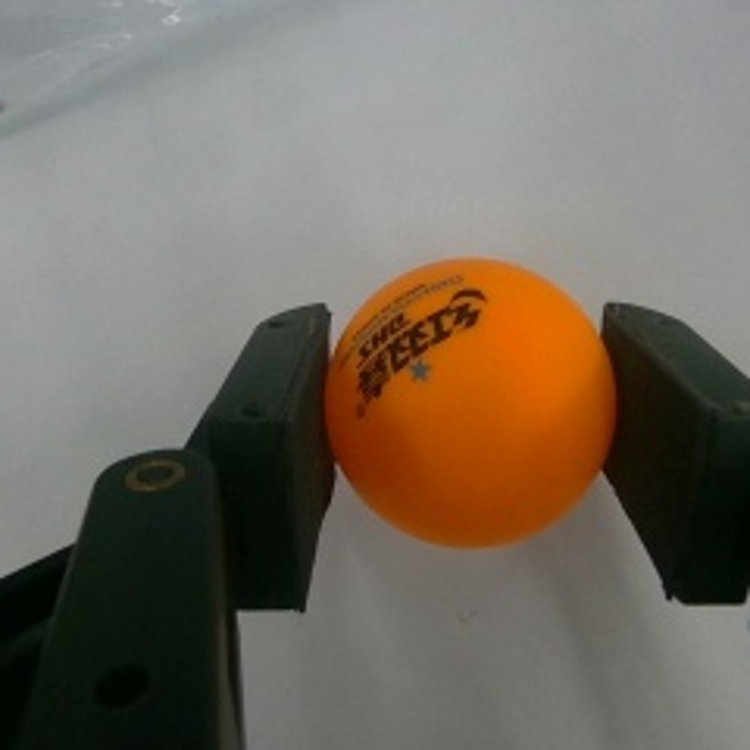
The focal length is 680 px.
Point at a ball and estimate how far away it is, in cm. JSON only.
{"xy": [470, 392], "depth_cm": 8.6}
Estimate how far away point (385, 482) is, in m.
0.09
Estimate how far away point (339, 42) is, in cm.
14.8
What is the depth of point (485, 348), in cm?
8.7
